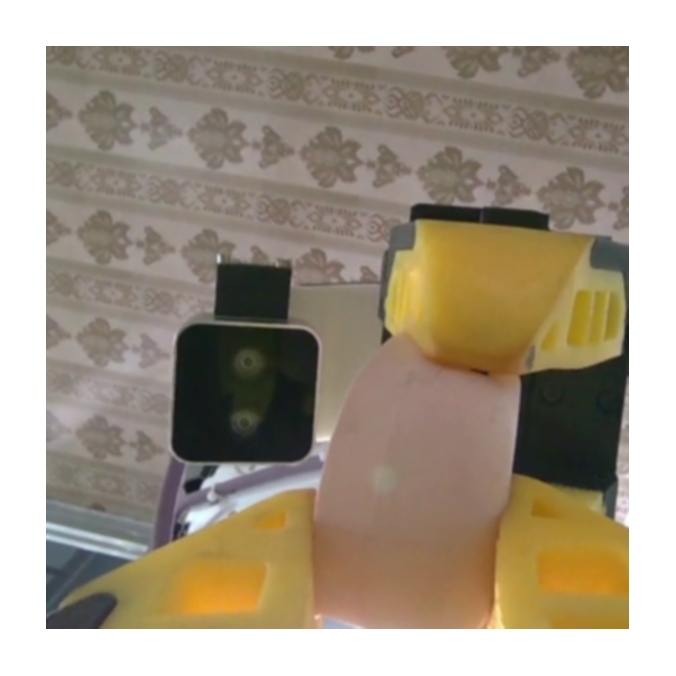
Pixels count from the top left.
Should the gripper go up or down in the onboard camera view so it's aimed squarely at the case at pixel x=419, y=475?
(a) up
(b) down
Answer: a
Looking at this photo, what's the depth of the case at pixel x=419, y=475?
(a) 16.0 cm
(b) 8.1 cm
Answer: b
